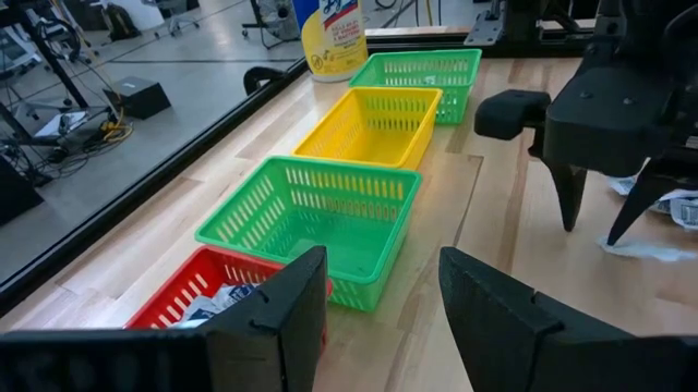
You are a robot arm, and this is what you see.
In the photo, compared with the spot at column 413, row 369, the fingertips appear higher.
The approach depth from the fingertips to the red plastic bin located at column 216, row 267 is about 13.2 cm.
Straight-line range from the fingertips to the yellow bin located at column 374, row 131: 35.1 cm.
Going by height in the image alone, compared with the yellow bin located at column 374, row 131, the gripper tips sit lower.
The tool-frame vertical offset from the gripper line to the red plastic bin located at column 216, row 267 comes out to 8.2 cm down.
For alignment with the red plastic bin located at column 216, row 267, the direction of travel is left.
